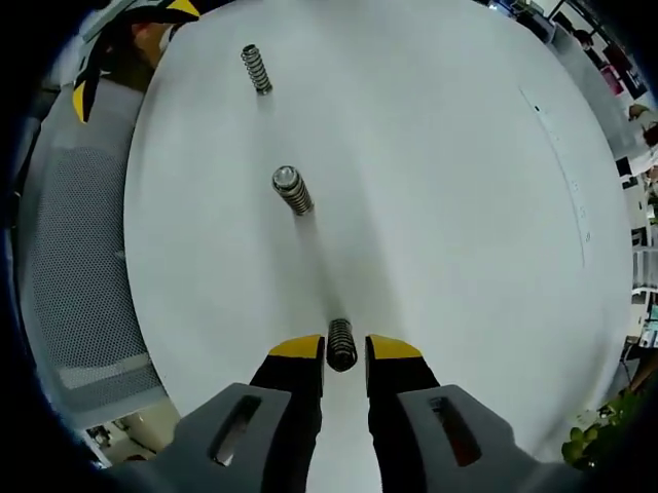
1. Compute the depth of point (x=333, y=325) in camera coordinates.
Roughly 139 mm
2. So is point (x=289, y=263) further from the camera than 320 mm, would you say? Return a boolean.
False
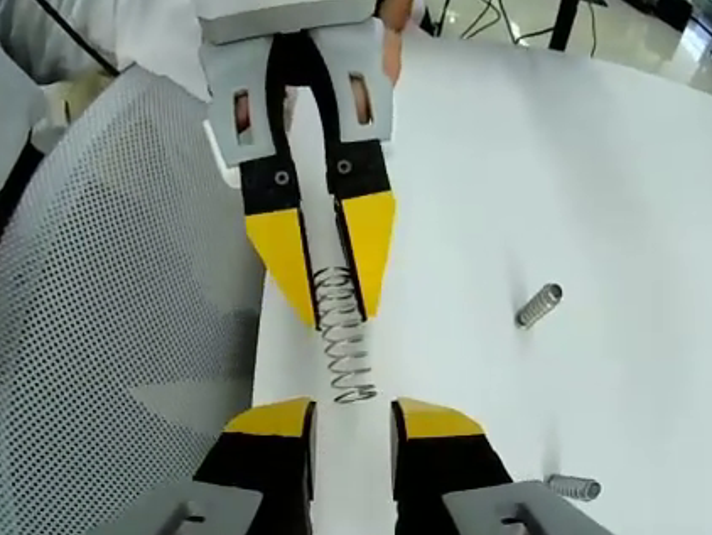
3. Compute the depth of point (x=387, y=277) in camera coordinates.
Roughly 279 mm
4. So is point (x=166, y=223) further from the camera than 400 mm, would you say? Return a boolean.
False
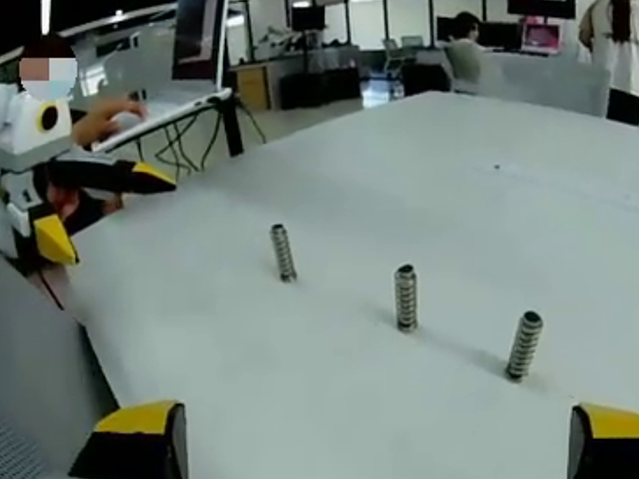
5. Compute the depth of point (x=246, y=72) in camera coordinates.
Roughly 5144 mm
6. So is point (x=499, y=53) further from the camera than 400 mm, would you say? Return a boolean.
True
